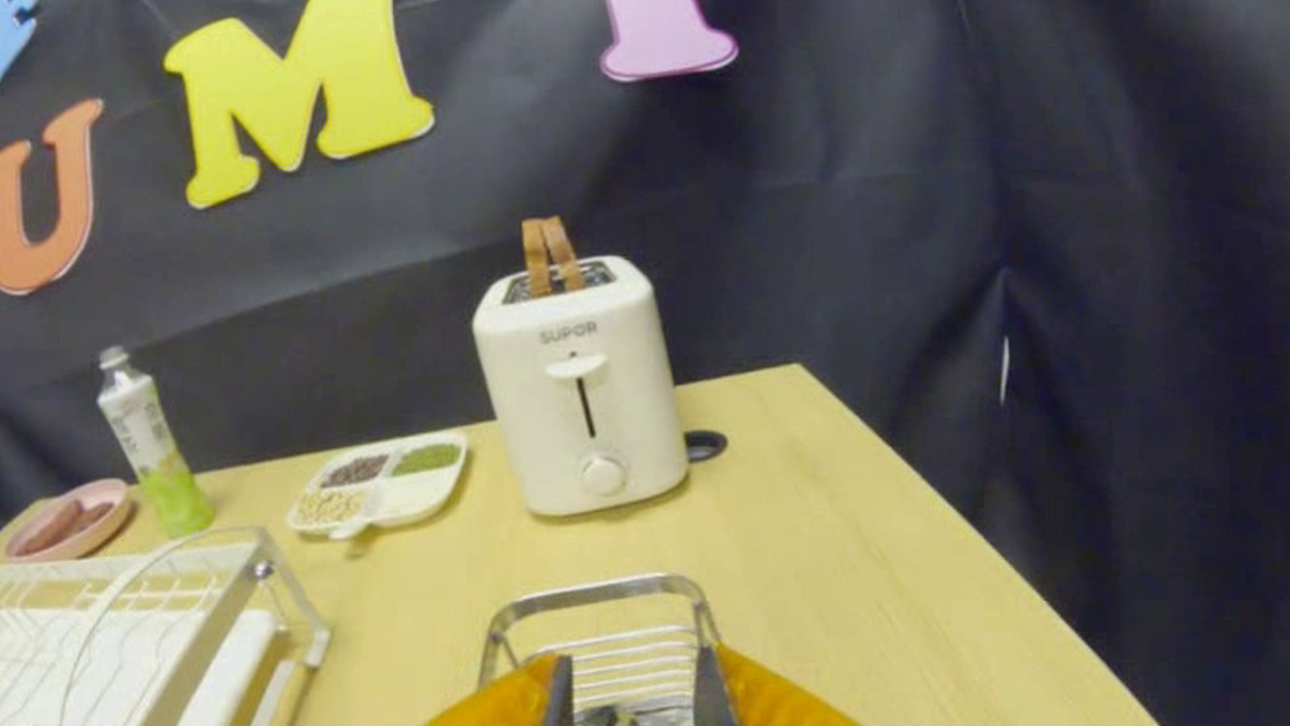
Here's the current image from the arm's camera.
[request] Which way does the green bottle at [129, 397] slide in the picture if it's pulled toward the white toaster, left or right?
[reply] Right.
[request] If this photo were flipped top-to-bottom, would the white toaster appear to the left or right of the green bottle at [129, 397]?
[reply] Right.
